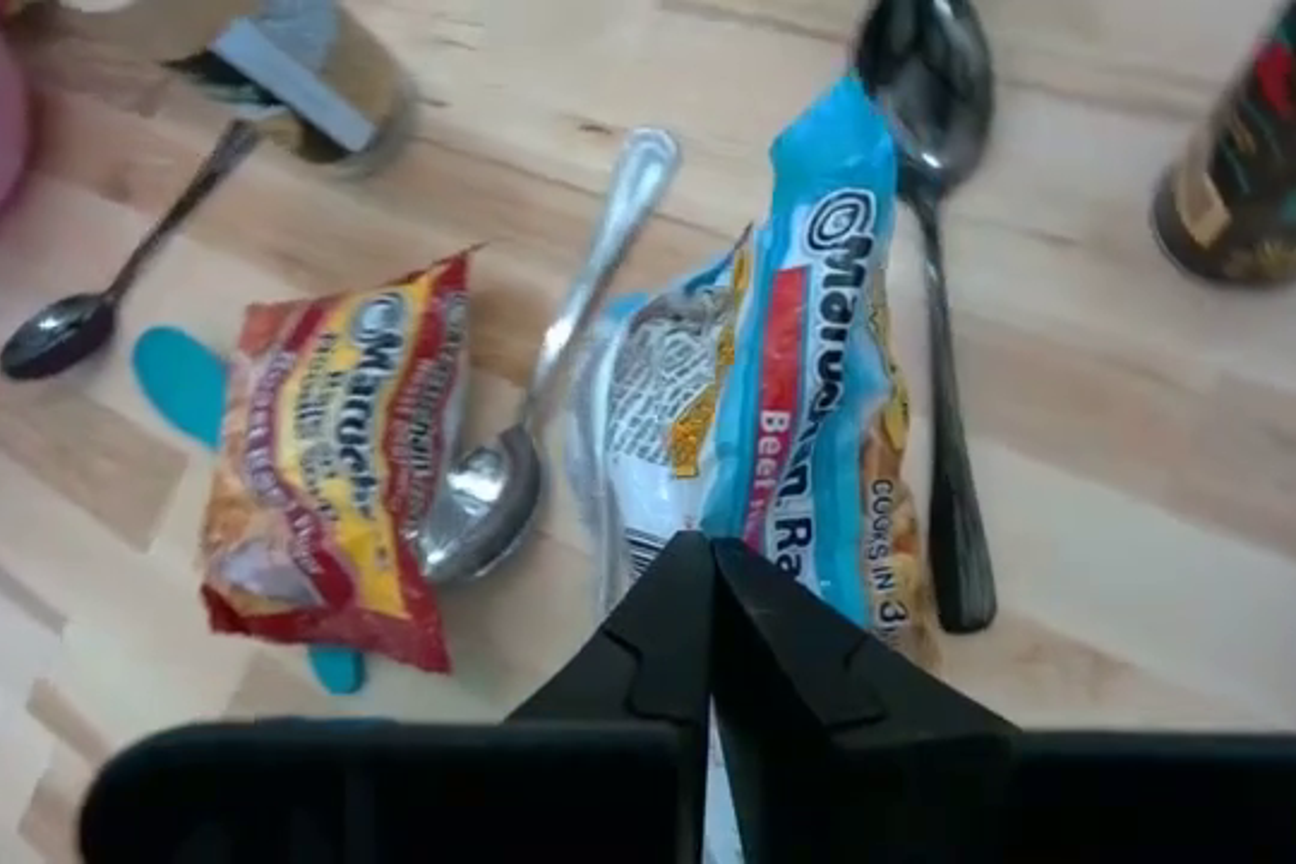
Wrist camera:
length (the red ramen packet at pixel (342, 411))	0.120 metres
the teal spoon at pixel (183, 370) → the red ramen packet at pixel (342, 411) length	0.122 metres
